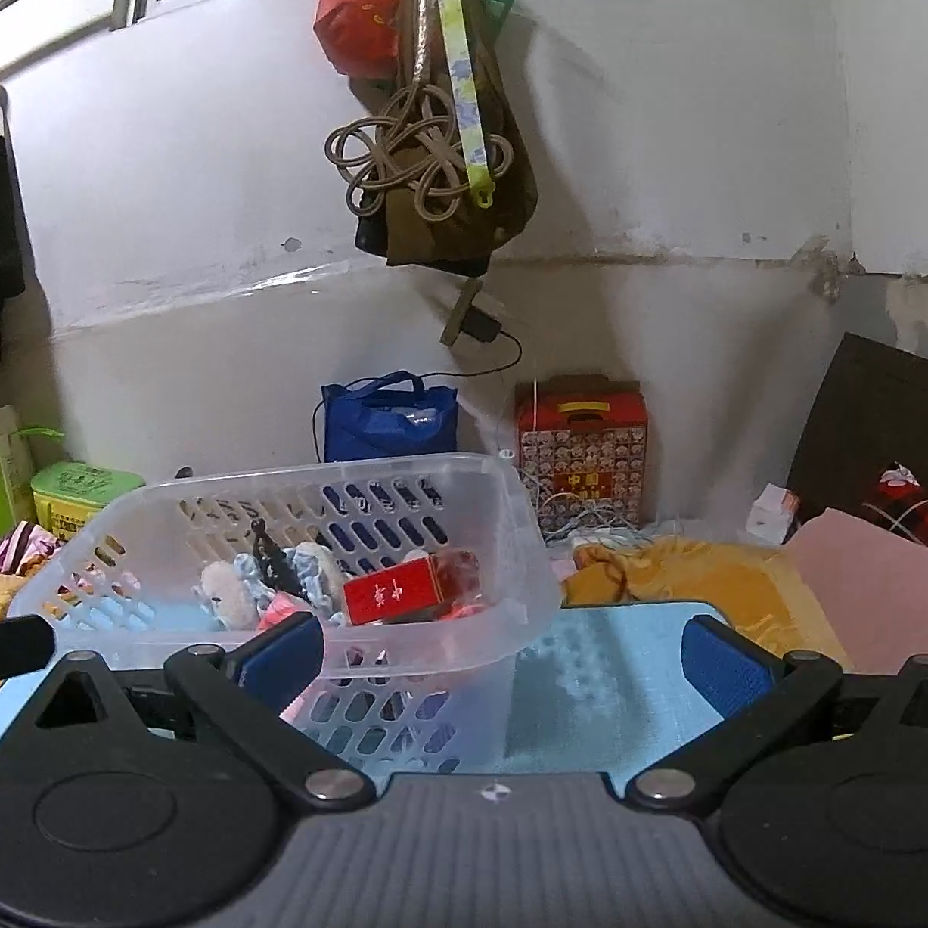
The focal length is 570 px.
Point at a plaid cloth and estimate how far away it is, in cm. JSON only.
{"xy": [898, 507], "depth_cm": 76.4}
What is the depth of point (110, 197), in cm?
84.0
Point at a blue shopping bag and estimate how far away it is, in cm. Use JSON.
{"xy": [369, 421], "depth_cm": 96.6}
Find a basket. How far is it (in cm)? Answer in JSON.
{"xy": [398, 694], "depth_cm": 21.7}
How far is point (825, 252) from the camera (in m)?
1.022
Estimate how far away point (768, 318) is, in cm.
107.8
